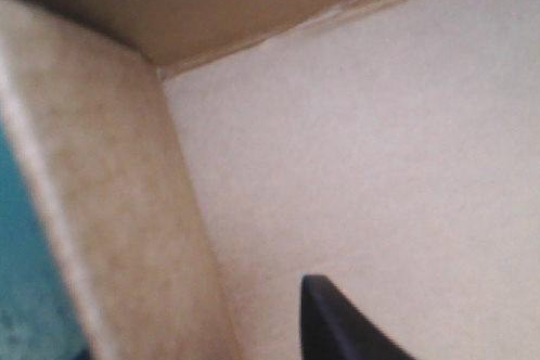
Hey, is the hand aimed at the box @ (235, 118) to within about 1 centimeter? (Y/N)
N

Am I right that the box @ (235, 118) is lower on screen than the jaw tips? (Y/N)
N

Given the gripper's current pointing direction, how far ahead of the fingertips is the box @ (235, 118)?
56 millimeters

